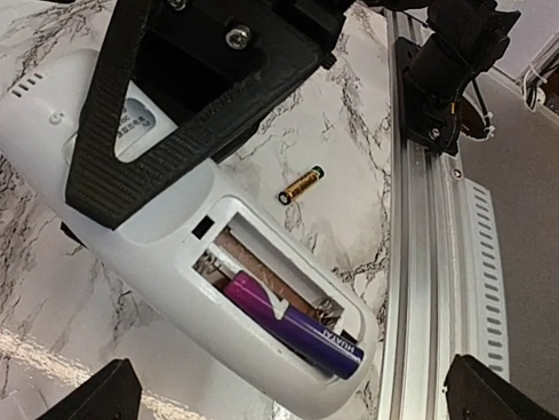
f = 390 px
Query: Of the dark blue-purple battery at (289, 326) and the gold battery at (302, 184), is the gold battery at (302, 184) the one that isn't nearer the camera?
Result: yes
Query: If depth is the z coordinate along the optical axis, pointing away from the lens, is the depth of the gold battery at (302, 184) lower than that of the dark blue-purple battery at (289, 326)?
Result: no
